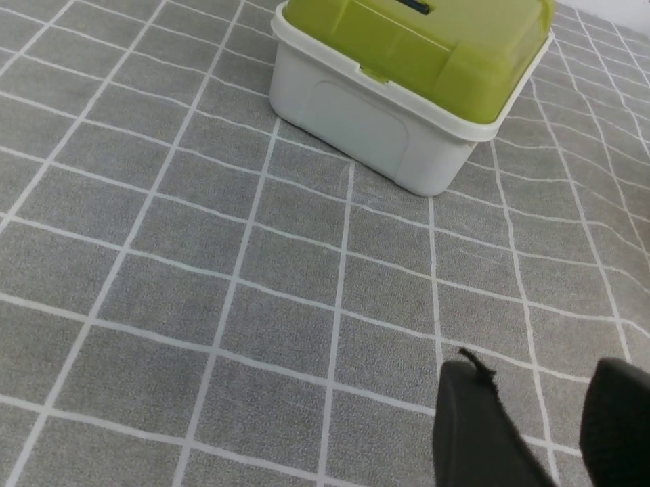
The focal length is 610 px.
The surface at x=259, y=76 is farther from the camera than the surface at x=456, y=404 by 31 cm.
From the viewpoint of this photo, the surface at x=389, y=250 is 34 cm away.
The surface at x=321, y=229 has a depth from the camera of 33 cm.
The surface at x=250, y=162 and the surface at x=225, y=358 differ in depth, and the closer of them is the surface at x=225, y=358.
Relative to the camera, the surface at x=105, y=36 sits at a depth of 38 cm.
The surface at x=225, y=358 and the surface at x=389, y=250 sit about 12 cm from each other.
